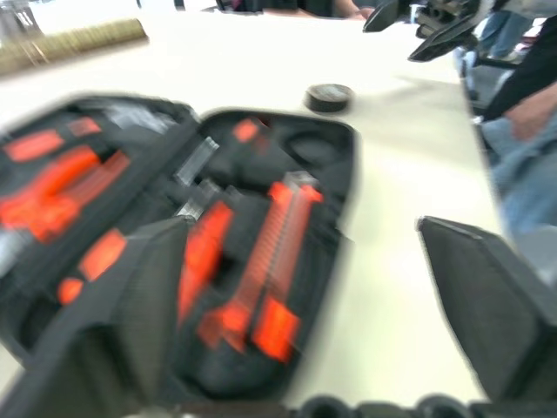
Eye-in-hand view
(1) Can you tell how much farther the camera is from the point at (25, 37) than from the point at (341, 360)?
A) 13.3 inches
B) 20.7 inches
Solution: A)
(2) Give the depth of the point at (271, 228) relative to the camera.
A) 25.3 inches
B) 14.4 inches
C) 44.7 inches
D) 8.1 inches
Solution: D)
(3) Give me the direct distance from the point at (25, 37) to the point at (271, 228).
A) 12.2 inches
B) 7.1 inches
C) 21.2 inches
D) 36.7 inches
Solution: C)
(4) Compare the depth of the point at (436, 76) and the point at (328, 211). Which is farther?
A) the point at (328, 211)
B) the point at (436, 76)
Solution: B)
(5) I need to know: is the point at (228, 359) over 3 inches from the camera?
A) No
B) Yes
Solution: B)
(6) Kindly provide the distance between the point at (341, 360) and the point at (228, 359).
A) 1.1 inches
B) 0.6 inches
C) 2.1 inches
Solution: C)
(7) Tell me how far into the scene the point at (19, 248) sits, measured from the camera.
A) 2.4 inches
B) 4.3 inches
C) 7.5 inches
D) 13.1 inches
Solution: C)
